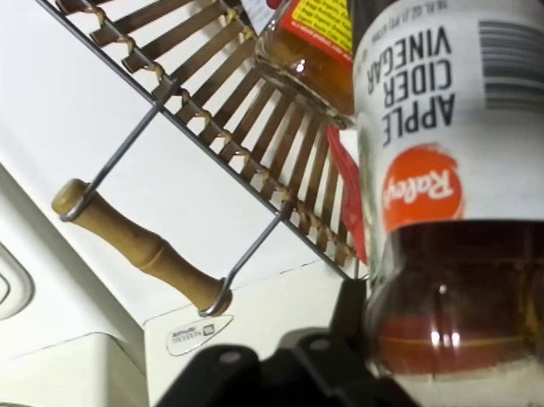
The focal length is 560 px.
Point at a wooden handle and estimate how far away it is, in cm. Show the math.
Position in the image: (139, 242)
Opposite edges: (60, 191), (219, 298)
Size in pixels = sqrt((219 - 60)^2 + (298 - 191)^2) = 192 px
Real size ≈ 9.8 cm
Depth = focal length * real size / size in pixels = 560 * 9.8 / 192 = 28.6 cm
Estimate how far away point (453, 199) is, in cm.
12.4
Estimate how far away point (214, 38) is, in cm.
33.4
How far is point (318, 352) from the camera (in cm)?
12.1
